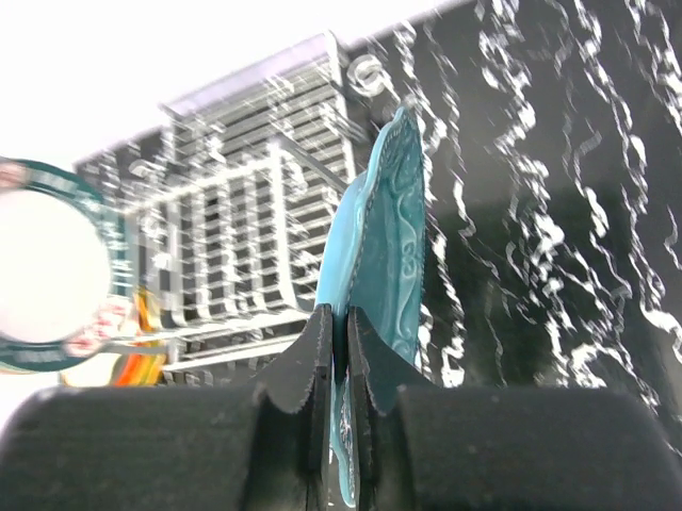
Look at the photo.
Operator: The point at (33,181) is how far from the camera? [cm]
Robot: ~39.4 cm
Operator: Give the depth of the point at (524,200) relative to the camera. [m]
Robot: ~0.496 m
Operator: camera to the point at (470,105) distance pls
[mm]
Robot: ~547 mm
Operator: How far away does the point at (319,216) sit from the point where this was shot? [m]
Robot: ~0.602 m
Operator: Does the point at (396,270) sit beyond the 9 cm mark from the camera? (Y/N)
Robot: Y
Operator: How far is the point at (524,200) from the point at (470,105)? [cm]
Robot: ~15.0 cm
